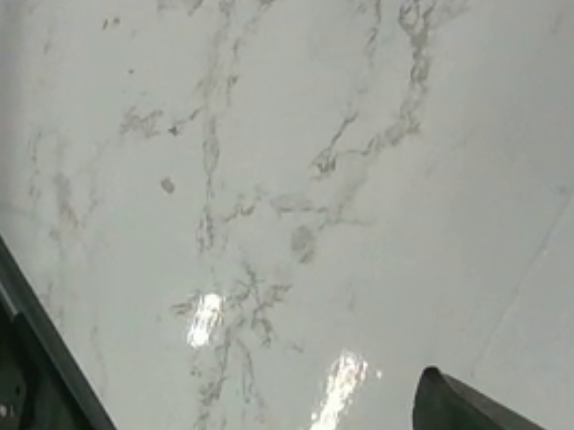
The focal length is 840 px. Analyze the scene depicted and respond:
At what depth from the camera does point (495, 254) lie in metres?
0.236

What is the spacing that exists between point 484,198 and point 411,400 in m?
0.068

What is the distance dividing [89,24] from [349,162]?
0.650 feet

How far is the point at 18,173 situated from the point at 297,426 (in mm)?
280

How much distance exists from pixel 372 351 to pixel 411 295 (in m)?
0.026

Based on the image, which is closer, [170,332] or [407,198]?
[407,198]

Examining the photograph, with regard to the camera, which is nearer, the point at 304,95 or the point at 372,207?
the point at 372,207

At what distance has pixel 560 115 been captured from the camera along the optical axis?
0.722 ft

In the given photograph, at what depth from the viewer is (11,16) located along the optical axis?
496mm

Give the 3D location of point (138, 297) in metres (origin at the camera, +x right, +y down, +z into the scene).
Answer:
(-0.071, 0.039, 0.395)

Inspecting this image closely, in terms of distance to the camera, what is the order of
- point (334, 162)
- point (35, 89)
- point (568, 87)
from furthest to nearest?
point (35, 89) → point (334, 162) → point (568, 87)

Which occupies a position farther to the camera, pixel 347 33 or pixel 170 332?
pixel 170 332

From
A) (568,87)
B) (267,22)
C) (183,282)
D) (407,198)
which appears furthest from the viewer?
(183,282)

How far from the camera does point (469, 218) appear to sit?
24.2cm

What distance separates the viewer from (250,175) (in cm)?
32.0

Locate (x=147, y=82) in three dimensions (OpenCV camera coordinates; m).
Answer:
(-0.063, -0.059, 0.377)

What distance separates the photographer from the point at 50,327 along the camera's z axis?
492 mm

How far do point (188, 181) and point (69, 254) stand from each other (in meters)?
0.129

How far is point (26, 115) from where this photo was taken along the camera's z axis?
48.8 centimetres

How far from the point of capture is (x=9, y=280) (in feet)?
1.746

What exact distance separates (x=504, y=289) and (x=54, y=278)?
307mm

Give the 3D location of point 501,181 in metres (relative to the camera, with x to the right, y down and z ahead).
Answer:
(0.057, -0.008, 0.234)

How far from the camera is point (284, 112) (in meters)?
0.303
